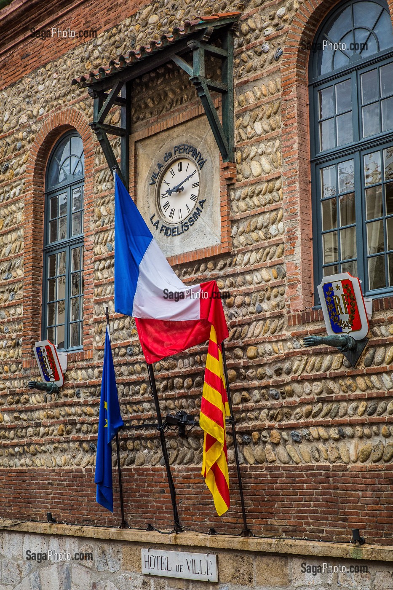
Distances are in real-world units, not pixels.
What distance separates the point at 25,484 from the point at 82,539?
5.44 feet

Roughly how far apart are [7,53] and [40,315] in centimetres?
463

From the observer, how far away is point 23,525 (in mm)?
10656

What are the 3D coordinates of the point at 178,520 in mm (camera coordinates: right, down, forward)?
(-198, 2520, 8445)

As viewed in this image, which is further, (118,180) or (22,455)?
(22,455)

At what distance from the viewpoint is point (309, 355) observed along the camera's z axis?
7.42 metres

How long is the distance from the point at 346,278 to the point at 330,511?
2163 mm

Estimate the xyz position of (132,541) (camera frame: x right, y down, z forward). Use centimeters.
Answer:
(-76, 291, 891)

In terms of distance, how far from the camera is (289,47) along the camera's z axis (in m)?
8.09

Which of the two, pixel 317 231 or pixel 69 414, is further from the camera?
pixel 69 414

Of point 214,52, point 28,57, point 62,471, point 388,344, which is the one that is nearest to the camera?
point 388,344

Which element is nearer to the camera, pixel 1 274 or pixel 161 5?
pixel 161 5

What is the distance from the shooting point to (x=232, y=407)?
809cm

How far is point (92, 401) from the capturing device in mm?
9984

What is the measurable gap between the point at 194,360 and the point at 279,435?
5.06 feet

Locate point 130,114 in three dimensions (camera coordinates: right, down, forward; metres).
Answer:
(-0.87, -2.39, 9.98)

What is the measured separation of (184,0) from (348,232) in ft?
13.1

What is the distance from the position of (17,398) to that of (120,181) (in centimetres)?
429

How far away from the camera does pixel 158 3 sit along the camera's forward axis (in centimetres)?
989

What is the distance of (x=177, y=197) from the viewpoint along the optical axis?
30.1 ft

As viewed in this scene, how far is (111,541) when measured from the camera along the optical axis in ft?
30.2

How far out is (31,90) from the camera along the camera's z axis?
12.1 meters

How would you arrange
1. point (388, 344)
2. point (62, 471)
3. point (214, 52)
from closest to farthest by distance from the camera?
point (388, 344) → point (214, 52) → point (62, 471)
